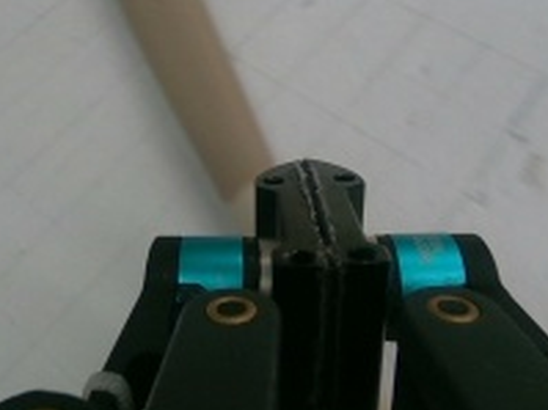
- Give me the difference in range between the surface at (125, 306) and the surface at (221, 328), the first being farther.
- Around 7.5 cm, I think.
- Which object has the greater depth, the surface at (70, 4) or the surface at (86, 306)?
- The surface at (70, 4).
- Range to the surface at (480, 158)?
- About 16.0 cm from the camera.
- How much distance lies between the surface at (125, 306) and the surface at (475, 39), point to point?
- Roughly 12.6 cm in a straight line.
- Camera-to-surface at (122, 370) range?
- 7.0 cm.
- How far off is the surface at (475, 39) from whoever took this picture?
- It's 18.0 cm away.
